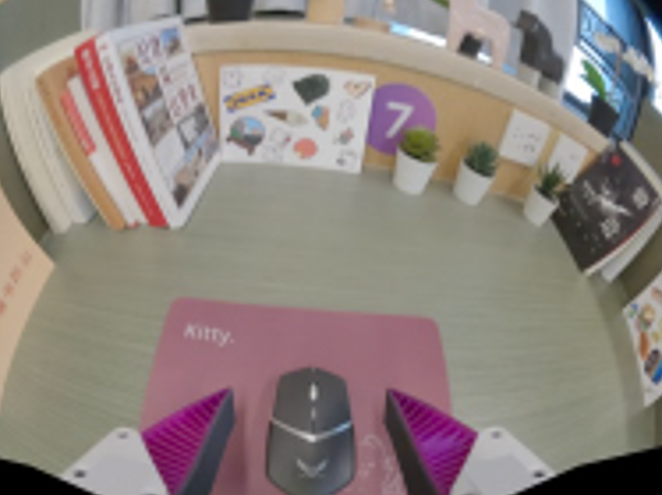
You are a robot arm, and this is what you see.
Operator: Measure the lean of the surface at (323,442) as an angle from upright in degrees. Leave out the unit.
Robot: 76
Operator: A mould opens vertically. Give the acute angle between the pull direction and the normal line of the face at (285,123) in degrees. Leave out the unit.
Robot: 80
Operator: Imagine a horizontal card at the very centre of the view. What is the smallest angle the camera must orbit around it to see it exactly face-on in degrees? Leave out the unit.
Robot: 44
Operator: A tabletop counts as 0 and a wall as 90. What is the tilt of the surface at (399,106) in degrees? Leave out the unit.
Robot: 87
